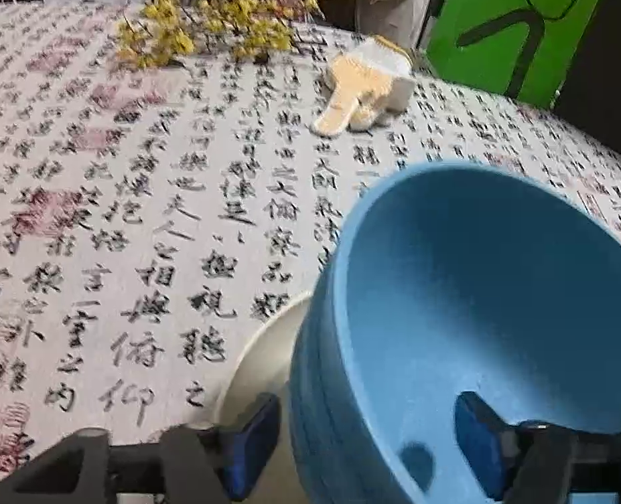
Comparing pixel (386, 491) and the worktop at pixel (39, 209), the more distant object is the worktop at pixel (39, 209).
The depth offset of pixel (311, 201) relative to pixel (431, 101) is -8 inches.
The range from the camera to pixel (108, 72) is 19 inches.
